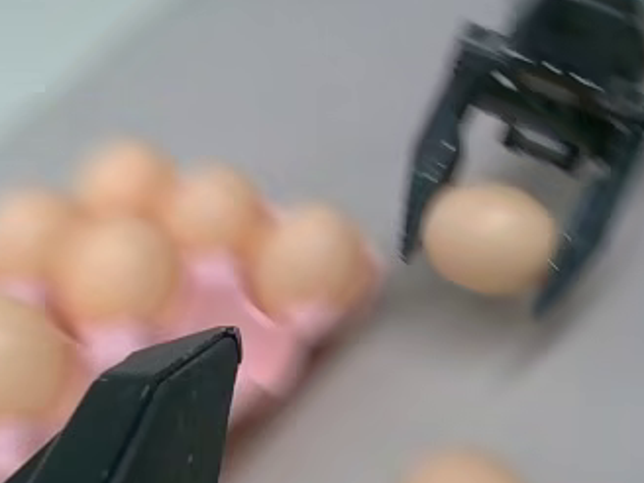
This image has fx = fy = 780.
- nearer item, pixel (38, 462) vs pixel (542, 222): pixel (38, 462)
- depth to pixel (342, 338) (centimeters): 28.0
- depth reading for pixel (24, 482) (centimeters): 6.9
